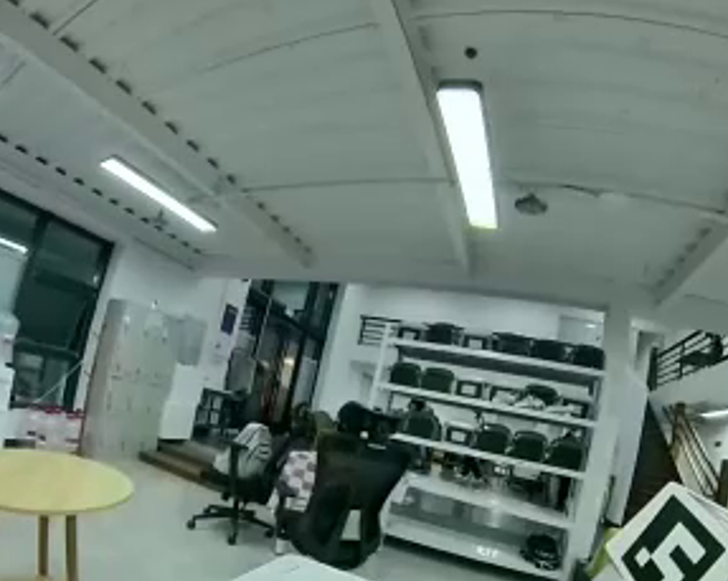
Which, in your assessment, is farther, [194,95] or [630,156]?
[194,95]

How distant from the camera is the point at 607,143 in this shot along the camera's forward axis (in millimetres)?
2084

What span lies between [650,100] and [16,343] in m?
5.65

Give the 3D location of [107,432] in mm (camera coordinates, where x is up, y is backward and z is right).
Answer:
(-1448, -3661, -2946)

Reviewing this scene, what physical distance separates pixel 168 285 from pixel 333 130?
3.29m

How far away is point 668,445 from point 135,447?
27.848 feet

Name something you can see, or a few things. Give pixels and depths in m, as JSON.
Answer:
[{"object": "round wooden table", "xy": [39, 488], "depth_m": 0.795}]

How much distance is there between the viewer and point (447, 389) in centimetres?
329.4

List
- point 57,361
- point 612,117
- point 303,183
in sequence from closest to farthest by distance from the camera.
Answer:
point 612,117 < point 303,183 < point 57,361

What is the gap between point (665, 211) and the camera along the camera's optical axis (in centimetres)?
236.6

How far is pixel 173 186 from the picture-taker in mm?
3705

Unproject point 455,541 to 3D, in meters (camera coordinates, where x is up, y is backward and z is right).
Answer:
(-2.110, -2.736, 0.806)

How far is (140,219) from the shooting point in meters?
4.52

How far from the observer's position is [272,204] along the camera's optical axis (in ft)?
12.42

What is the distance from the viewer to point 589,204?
2.60 metres

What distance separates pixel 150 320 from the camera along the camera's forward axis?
4.32 metres

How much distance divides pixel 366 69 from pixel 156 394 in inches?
165.27

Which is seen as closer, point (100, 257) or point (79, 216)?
point (79, 216)
